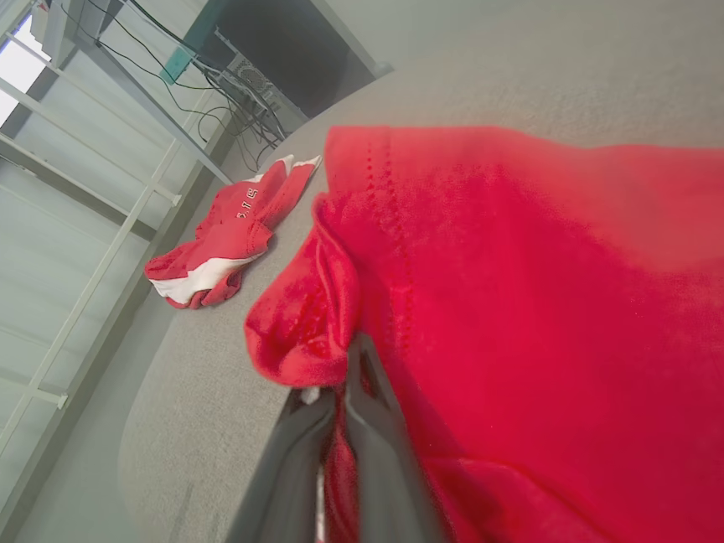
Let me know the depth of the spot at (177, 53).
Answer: 105.6 centimetres
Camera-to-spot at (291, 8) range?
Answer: 152.4 centimetres
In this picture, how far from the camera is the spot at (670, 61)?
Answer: 16.9 centimetres
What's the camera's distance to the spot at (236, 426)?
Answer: 24.8 centimetres
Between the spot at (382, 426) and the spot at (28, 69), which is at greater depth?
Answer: the spot at (28, 69)
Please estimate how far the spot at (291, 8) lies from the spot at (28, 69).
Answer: 120.3 centimetres
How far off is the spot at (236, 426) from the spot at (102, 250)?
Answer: 210.2 centimetres
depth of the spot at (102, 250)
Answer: 196.6 centimetres
